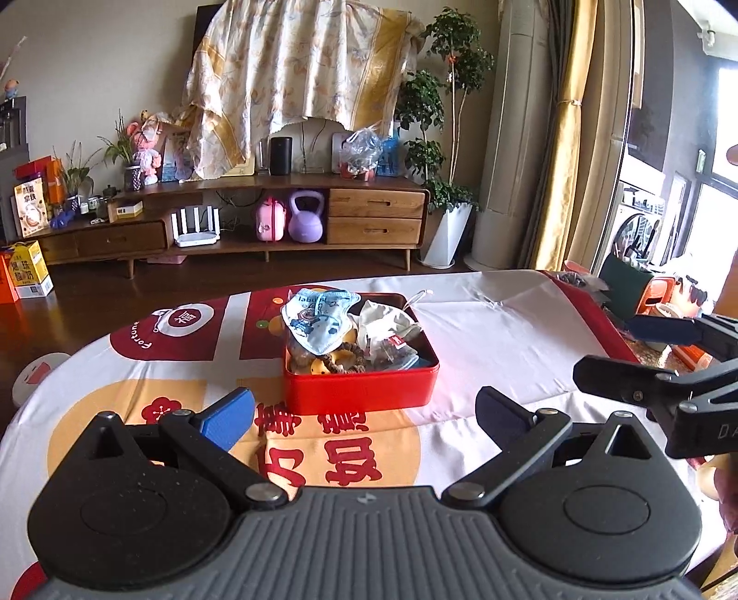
For this image, determine the depth of the blue face mask near column 318, row 323.
[1] 1.4 ft
[2] 0.7 ft
[1]
For this image, determine the depth of the cloth-covered worktop near column 484, row 332.
[1] 1.3 ft
[2] 1.9 ft
[2]
For this image, determine the depth of the red tin near column 360, row 392.
[1] 2.3 ft
[2] 0.7 ft
[3] 1.2 ft
[3]
For this image, determine the depth of the spot at pixel column 399, row 52.
[1] 4.9 ft
[2] 18.5 ft
[3] 7.6 ft
[4] 11.8 ft
[1]
For this image, determine the depth of the spot at pixel column 587, row 222.
[1] 1.3 ft
[2] 0.7 ft
[3] 2.6 ft
[4] 5.2 ft
[4]
For this image, determine the depth of the spot at pixel column 118, row 66.
[1] 2.4 ft
[2] 1.4 ft
[3] 0.9 ft
[4] 3.9 ft
[4]
